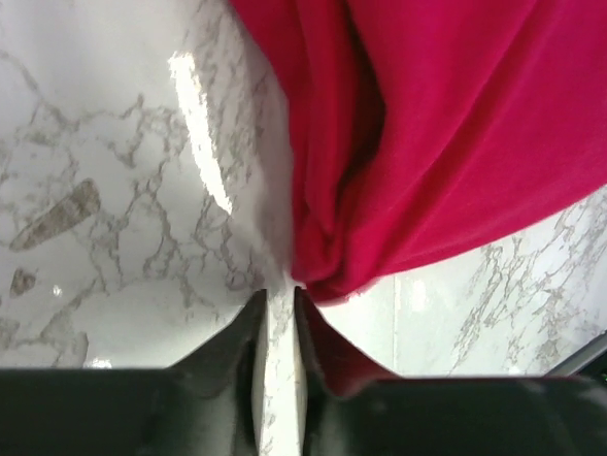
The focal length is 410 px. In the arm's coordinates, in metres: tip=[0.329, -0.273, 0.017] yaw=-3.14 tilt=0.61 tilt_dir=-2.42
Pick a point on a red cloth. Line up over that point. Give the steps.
Red cloth: at (447, 121)
Spot straight below the gripper: (270, 291)
Gap right in the image ≈ 0.035 m
Gap up in the image ≈ 0.066 m
Image right, in the arm's axes = (cos(yaw), sin(yaw)) = (cos(-3.14), sin(-3.14)) = (-1.000, -0.002)
Image up, in the arm's axes = (-sin(yaw), cos(yaw)) = (0.002, -1.000)
Move = gap right × image right + gap up × image up = 0.035 × (-1.000, -0.002) + 0.066 × (0.002, -1.000) = (-0.035, -0.066) m
New position = tip + move = (0.329, -0.273) + (-0.035, -0.066) = (0.294, -0.339) m
Distance to move = √((-0.035)² + (-0.066)²) = 0.075 m
Already lined up (within 0.02 m)? 0.075 ≥ 0.02, so no
